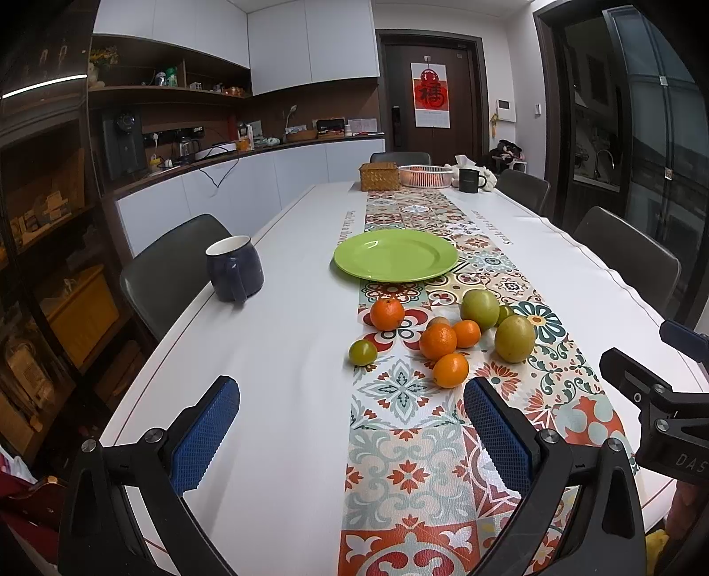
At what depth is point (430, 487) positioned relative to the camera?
0.551ft

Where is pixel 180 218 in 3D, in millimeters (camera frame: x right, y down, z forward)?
(-733, -356, 962)

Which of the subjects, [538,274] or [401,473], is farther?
[538,274]

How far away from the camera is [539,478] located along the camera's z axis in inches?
1.80

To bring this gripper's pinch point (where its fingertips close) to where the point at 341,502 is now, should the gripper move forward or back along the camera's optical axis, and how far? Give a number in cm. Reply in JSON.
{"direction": "forward", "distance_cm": 3.5}

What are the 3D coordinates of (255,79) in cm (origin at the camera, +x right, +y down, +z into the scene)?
(-76.3, -177.0, 153.0)

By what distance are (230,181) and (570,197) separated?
2380 millimetres

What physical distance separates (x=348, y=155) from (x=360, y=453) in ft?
6.901

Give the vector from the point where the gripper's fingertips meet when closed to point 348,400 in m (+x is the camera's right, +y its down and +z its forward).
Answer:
(-0.003, 0.060, 0.118)

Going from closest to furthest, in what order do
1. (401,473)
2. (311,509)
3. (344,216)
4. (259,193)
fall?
(311,509)
(401,473)
(344,216)
(259,193)

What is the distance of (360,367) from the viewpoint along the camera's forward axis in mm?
283

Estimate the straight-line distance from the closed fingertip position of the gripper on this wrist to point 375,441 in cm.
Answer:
11.7

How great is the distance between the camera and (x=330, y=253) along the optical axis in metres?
0.535

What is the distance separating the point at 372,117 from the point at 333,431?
2.395 meters

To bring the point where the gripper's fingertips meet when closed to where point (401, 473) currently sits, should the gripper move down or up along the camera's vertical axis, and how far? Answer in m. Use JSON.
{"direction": "down", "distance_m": 0.101}

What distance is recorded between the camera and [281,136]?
204.7 cm

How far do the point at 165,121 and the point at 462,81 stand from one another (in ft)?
8.092

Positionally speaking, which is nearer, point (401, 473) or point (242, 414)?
point (401, 473)

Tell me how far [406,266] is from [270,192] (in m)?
1.748

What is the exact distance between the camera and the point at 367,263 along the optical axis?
1.556 feet

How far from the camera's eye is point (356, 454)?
20.1 cm

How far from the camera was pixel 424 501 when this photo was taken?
0.159 meters

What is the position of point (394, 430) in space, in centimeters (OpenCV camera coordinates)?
(3.8, 11.2, 21.8)

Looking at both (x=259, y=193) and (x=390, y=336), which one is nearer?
(x=390, y=336)

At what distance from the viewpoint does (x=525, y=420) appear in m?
0.071

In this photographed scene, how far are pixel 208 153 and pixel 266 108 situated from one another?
3.808 feet

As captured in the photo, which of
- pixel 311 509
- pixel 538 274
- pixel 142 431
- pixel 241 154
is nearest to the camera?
pixel 311 509
